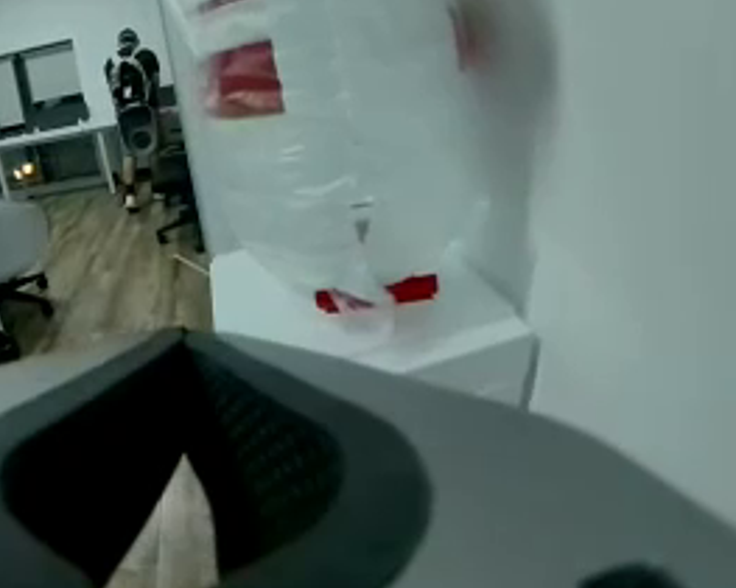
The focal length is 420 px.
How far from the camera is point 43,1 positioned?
265.6 centimetres

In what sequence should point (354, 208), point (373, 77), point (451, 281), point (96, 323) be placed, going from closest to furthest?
1. point (373, 77)
2. point (354, 208)
3. point (451, 281)
4. point (96, 323)

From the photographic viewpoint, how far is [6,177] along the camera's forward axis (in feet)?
10.93

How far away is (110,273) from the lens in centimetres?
221.0

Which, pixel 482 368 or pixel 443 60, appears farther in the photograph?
pixel 482 368

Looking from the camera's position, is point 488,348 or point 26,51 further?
point 26,51

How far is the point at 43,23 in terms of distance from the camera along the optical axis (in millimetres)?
2773

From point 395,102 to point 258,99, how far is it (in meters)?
0.10

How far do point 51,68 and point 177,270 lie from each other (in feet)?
10.11

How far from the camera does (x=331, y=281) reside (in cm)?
36.7

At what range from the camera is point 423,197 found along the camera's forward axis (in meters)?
0.34

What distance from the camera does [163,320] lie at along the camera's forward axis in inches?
71.99

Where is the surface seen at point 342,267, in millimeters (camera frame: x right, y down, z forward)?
(-20, -21, 353)

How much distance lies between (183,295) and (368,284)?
187.7cm

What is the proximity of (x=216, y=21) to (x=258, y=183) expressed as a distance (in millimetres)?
135

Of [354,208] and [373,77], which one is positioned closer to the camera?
[373,77]

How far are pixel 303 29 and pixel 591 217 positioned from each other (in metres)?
0.25

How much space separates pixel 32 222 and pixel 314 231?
238 millimetres

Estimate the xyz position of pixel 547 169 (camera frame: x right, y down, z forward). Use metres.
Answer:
(0.148, -0.090, 0.348)

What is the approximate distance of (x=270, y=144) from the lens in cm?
29.8

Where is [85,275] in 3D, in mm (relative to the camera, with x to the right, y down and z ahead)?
(-1614, -7, 2162)

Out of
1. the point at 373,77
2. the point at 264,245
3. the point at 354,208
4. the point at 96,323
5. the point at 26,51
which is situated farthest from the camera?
the point at 26,51

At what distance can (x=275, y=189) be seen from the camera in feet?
1.06
